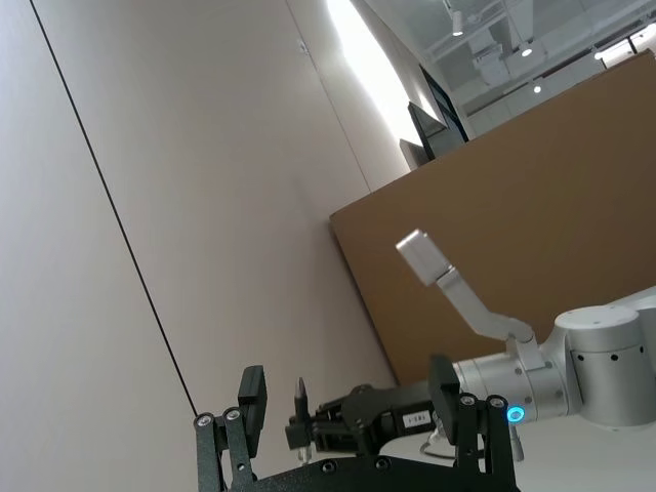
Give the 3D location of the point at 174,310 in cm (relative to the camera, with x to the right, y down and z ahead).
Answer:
(-22.5, 10.1, 58.4)

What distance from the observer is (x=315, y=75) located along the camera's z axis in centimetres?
139.8

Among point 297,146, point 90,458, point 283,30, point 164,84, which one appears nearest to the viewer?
point 90,458

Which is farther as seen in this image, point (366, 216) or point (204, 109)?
point (366, 216)

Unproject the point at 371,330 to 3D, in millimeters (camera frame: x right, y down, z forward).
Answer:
(108, 233, 1042)

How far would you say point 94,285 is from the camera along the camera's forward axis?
501 millimetres

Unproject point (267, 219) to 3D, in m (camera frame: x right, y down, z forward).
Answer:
(-0.132, -0.043, 0.850)

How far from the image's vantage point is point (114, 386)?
47.4 cm

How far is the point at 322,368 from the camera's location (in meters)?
0.81

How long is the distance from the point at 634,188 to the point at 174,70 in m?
0.91

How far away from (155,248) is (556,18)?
433.9 centimetres

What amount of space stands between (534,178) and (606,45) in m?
3.72

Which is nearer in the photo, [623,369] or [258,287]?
[623,369]

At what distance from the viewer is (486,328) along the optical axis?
12.49 inches

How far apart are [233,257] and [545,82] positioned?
400.8cm

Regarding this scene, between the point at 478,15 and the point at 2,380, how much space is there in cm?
390.4

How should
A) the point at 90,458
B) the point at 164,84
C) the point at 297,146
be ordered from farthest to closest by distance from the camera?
the point at 297,146, the point at 164,84, the point at 90,458

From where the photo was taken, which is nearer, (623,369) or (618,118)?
(623,369)

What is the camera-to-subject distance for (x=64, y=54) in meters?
0.58

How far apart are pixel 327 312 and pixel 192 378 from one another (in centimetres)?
39.3

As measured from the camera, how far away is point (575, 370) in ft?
1.00

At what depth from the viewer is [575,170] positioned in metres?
0.81

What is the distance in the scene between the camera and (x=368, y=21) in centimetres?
226.2
